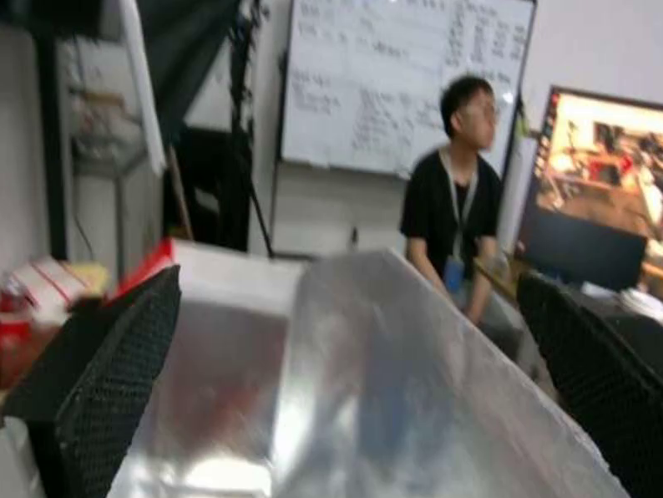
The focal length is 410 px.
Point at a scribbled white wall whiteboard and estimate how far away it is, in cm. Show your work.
Position in the image: (404, 77)
Edges: (287, 53), (522, 86)
Size in pixels = sqrt((522 - 287)^2 + (86 - 53)^2) = 237 px
Real size ≈ 144.7 cm
Distance = focal length * real size / size in pixels = 410 * 144.7 / 237 = 250.3 cm
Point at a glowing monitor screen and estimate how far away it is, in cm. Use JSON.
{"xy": [630, 210], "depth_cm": 100.9}
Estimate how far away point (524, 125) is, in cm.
252.5
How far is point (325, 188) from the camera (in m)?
2.64
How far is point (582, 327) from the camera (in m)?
0.10
